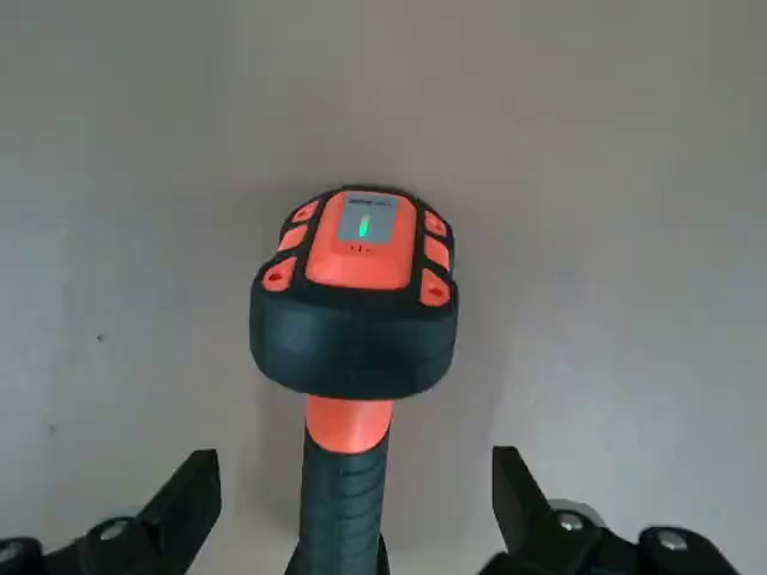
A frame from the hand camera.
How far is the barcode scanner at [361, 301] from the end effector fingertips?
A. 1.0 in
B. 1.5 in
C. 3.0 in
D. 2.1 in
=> D
